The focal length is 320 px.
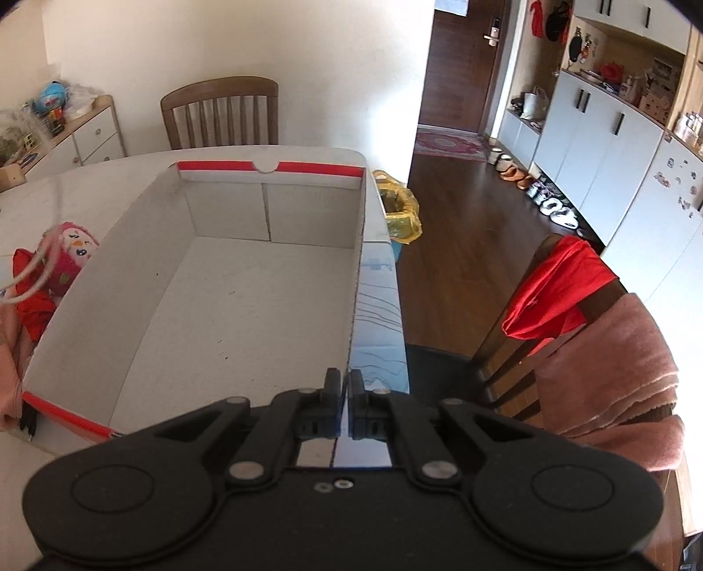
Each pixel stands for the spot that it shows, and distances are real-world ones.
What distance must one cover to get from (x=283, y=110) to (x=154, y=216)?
1.057m

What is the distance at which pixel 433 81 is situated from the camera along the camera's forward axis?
7.605 feet

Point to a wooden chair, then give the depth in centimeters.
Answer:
(220, 114), 102.3 centimeters

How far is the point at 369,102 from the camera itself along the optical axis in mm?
1096

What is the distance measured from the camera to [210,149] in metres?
0.553

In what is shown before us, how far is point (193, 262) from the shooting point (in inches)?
13.45

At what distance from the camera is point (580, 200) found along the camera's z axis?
5.195 feet

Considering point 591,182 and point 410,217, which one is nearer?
point 410,217

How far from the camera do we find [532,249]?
1612 mm

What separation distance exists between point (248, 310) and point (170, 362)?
9.1cm

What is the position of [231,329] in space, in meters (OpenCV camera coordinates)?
(-0.102, 0.026, 0.285)

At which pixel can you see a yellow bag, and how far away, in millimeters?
(400,211), 1305 millimeters

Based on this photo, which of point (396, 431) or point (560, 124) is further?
point (560, 124)

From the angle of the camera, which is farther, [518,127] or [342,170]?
[518,127]

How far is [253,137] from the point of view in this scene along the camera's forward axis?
109.8 centimetres

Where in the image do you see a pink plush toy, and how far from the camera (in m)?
(73, 250), 0.261 m

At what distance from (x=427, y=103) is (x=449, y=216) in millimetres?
1494

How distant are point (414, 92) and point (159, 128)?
3.455 ft

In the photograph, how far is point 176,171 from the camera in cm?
29.3

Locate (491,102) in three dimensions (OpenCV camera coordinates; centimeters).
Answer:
(134.8, -180.1, 237.2)
